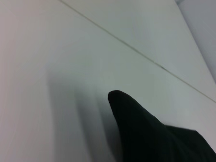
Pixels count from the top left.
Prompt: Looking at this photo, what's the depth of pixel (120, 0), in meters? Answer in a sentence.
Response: Pixel (120, 0) lies at roughly 0.461 meters from the camera.

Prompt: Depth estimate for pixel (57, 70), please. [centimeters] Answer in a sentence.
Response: Along the camera's viewing axis, pixel (57, 70) is 22.0 centimeters out.

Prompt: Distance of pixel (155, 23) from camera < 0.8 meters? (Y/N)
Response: Y

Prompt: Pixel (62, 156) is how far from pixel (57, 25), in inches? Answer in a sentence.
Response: A straight line from pixel (57, 25) to pixel (62, 156) would be 5.8 inches long.

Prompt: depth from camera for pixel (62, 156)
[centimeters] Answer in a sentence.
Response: Pixel (62, 156) appears at a camera distance of 17.7 centimeters.

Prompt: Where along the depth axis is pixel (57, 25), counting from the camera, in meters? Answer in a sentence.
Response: Relative to the camera, pixel (57, 25) sits at a depth of 0.254 meters.

